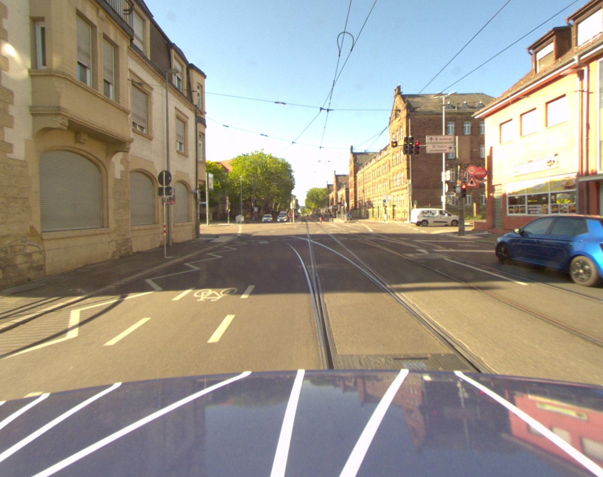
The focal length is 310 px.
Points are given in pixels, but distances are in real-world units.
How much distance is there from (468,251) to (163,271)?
10927 mm

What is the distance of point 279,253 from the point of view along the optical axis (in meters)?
12.5

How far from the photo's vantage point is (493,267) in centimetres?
846

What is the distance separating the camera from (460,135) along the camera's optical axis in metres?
48.2

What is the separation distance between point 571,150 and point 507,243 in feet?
27.4

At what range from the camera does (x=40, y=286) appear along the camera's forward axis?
7.56 meters

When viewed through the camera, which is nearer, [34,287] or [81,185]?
[34,287]

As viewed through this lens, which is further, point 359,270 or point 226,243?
point 226,243

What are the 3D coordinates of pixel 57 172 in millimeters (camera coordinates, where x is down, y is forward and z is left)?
(-1860, 8498, 6867)

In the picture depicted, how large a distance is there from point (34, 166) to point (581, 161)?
18.8m

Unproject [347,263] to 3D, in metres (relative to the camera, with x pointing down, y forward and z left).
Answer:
(0.75, 9.68, -1.46)

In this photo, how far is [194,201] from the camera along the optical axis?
19.1m

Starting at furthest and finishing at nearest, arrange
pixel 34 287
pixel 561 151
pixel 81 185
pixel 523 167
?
pixel 523 167
pixel 561 151
pixel 81 185
pixel 34 287

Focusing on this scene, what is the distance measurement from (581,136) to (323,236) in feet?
43.0

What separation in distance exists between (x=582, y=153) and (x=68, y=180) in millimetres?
18738

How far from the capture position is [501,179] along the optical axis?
57.6ft

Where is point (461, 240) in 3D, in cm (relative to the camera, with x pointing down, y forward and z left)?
(6, 1656, -862)

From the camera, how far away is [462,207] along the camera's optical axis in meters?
49.0

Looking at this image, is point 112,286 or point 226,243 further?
point 226,243

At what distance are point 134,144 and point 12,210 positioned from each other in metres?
6.32

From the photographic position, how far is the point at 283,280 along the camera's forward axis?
768 cm

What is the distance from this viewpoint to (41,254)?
309 inches

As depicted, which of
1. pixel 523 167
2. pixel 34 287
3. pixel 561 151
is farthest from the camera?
pixel 523 167
